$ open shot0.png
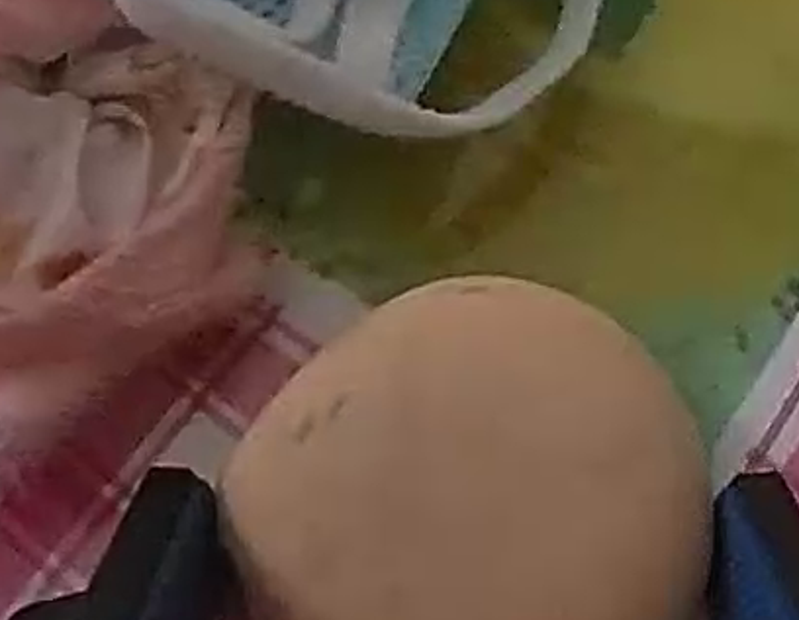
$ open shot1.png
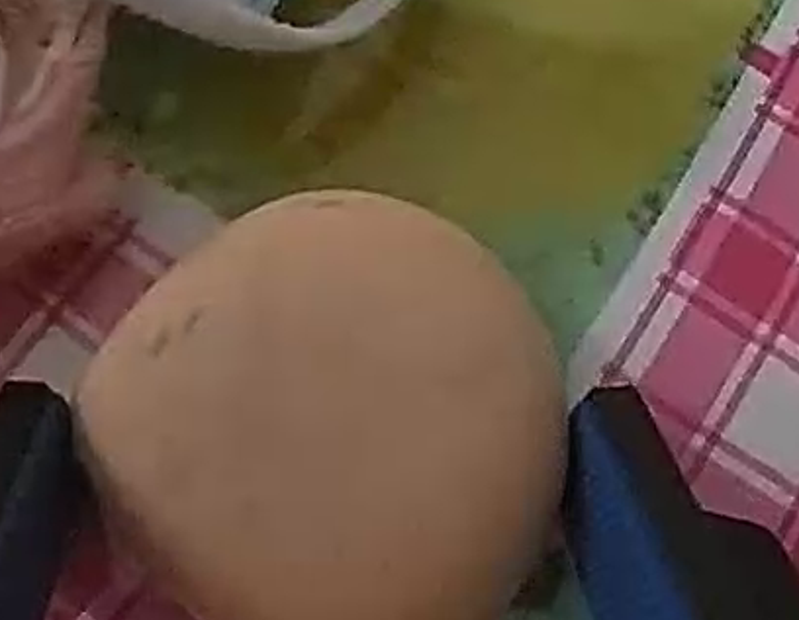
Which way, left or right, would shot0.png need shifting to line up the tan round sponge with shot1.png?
left
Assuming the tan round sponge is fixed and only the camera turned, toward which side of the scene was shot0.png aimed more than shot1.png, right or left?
left
